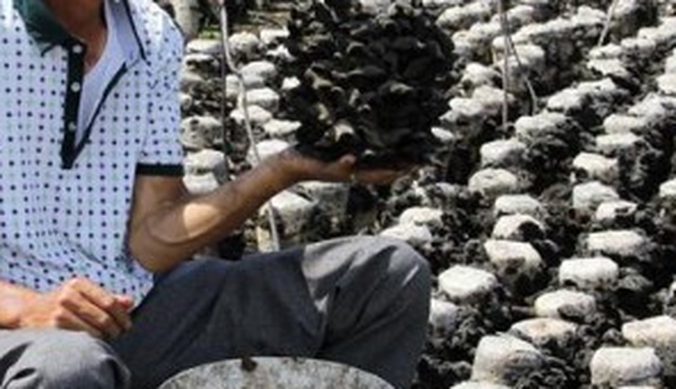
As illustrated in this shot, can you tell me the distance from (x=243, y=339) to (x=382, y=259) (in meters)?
0.27

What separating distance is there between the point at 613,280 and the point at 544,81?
221cm

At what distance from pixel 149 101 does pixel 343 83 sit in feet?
1.25

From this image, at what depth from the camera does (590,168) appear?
4.71 metres

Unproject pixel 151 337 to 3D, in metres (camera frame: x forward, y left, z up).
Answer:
(2.60, 0.31, -0.24)

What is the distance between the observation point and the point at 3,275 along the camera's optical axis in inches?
100

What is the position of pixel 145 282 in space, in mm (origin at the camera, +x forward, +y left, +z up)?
(2680, 335, -153)

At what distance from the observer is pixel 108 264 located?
264cm

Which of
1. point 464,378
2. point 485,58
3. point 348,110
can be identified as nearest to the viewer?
point 348,110

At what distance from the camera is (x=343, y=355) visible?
2.66 m

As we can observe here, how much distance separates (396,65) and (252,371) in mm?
555

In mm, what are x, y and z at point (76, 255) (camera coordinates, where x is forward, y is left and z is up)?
(2617, 444, -103)

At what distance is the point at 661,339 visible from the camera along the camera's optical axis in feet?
11.7

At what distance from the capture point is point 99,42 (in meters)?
2.62

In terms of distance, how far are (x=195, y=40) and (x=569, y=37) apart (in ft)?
5.04

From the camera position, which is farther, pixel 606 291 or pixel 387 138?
pixel 606 291

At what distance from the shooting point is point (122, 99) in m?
2.66

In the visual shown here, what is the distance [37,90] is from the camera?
8.30ft

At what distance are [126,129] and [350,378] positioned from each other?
23.1 inches

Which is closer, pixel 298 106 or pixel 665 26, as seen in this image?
pixel 298 106

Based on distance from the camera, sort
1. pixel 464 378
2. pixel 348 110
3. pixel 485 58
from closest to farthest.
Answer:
1. pixel 348 110
2. pixel 464 378
3. pixel 485 58

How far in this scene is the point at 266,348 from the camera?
2634 mm
